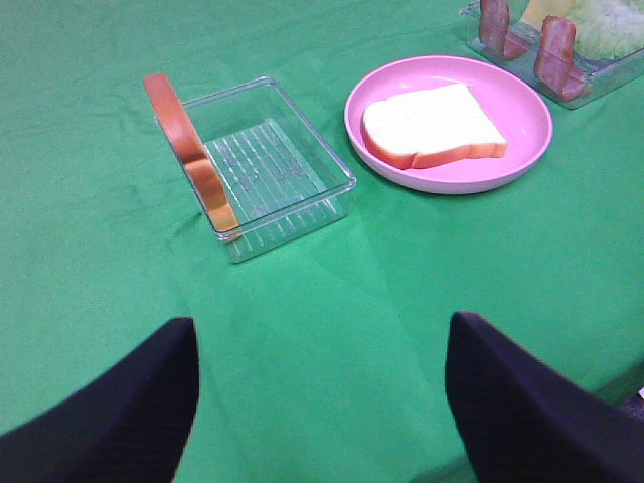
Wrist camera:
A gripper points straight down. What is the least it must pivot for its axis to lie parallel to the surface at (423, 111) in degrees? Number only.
89
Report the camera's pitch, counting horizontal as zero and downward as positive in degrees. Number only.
52
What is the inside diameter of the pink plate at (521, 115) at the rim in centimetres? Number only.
19.9
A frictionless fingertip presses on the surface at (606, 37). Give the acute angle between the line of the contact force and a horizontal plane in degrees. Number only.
42
